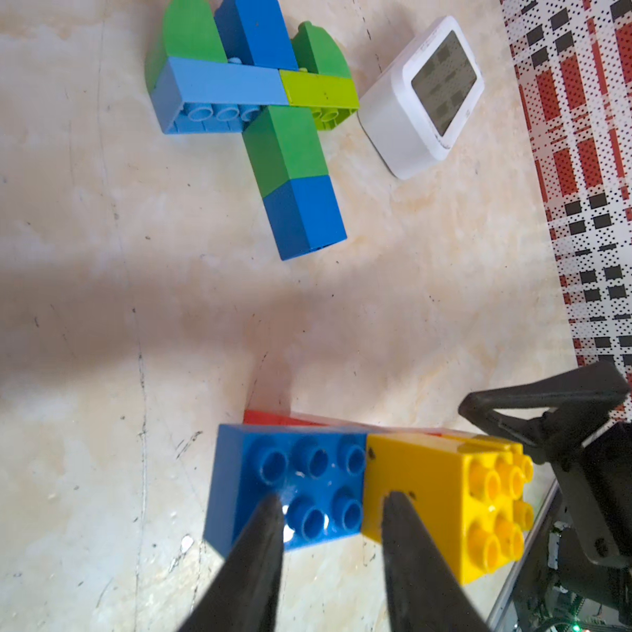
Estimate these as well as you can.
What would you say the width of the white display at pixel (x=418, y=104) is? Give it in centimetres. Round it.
8 cm
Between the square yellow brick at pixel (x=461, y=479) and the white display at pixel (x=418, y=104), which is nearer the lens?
the square yellow brick
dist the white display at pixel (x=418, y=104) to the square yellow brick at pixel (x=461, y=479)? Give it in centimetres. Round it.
25 cm
